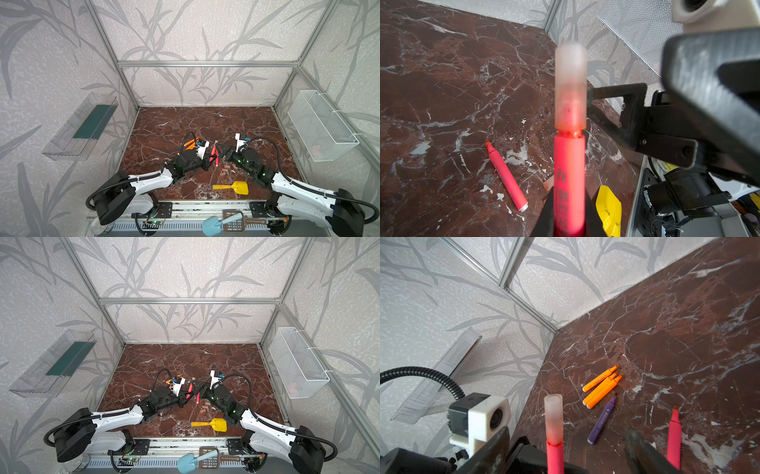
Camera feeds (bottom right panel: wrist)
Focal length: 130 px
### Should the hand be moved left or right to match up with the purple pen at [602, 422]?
Right

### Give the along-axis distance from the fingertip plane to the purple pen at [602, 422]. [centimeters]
14.6cm

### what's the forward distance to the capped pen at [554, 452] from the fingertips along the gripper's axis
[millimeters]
6mm

